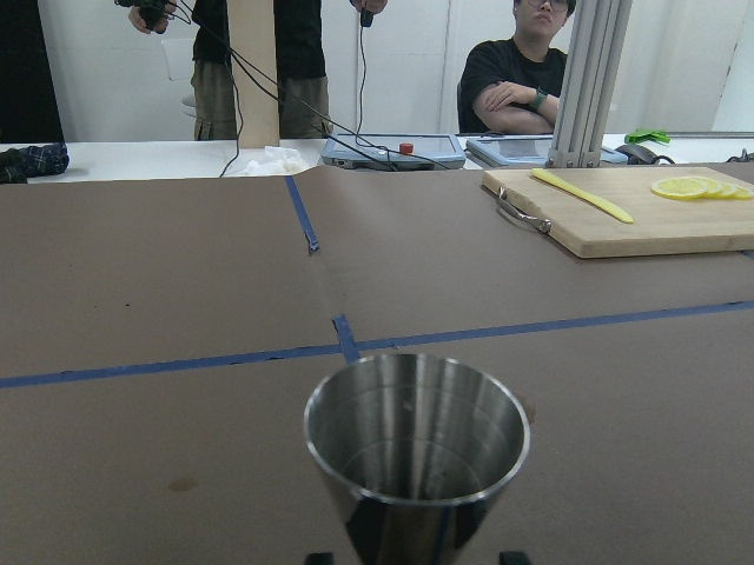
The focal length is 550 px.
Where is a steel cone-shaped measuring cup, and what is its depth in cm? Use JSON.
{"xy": [417, 438], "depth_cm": 14.4}
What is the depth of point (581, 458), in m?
0.272
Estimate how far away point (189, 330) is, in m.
0.366
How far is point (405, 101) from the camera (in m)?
2.603
